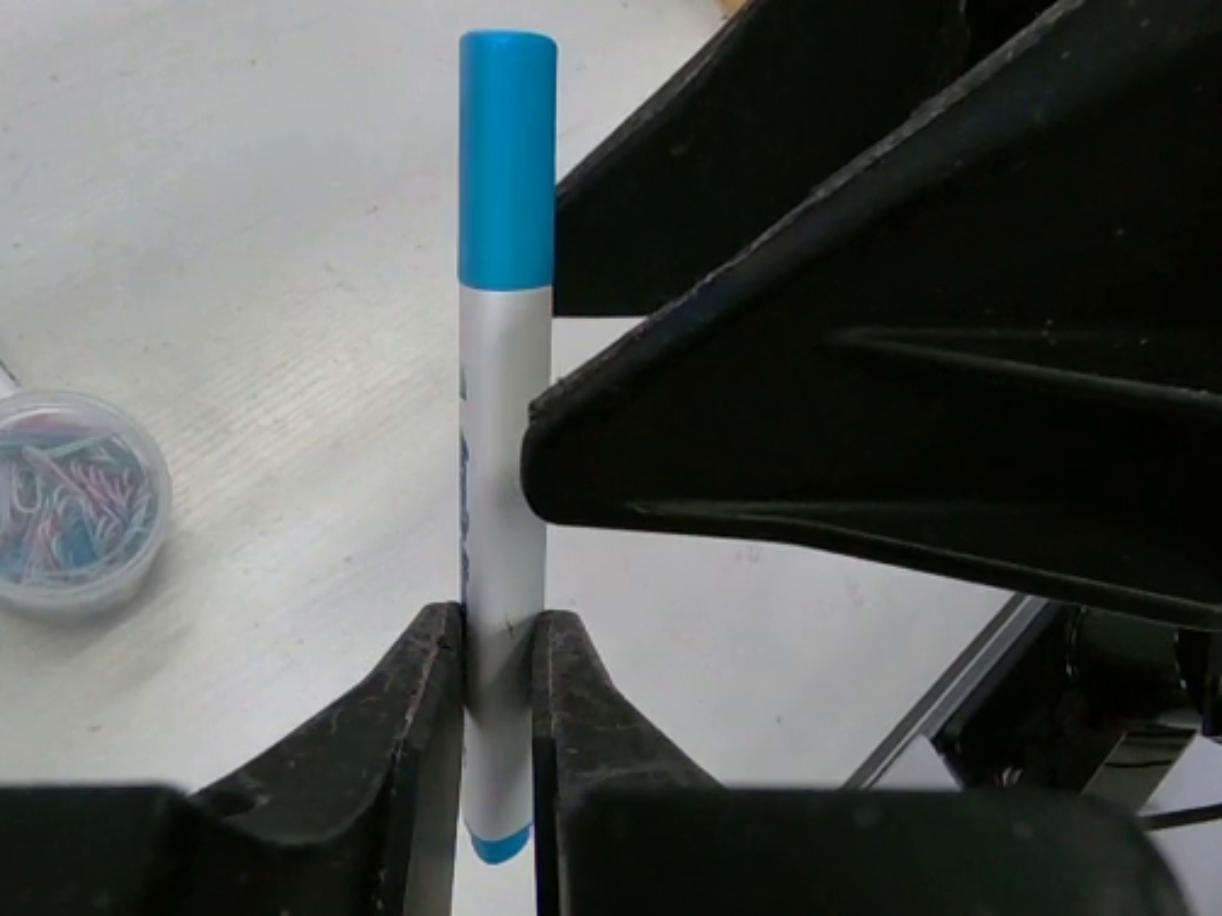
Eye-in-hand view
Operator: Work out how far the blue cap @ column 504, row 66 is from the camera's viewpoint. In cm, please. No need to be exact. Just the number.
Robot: 11
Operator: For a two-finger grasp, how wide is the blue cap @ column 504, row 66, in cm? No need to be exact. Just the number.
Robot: 1
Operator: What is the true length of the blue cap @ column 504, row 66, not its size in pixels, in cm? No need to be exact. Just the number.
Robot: 3
